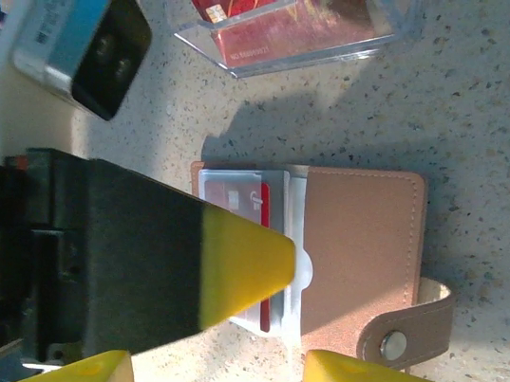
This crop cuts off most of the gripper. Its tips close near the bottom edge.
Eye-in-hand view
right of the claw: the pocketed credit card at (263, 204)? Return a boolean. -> true
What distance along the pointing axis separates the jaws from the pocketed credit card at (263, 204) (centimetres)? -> 11.8 centimetres
